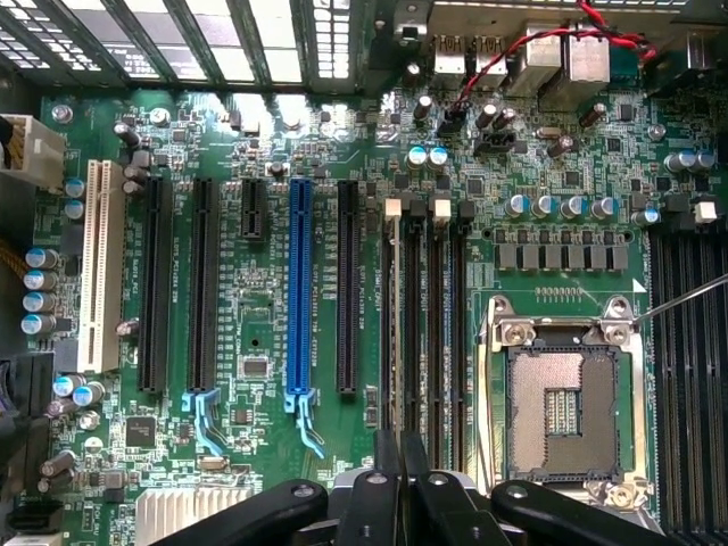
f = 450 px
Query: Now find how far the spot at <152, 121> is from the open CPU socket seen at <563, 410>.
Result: about 0.224 metres
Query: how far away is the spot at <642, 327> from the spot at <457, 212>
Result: about 0.102 metres
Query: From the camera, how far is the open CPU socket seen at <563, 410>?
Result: about 0.199 metres
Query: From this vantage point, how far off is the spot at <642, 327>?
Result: about 0.204 metres
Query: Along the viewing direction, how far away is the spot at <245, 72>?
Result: about 0.189 metres
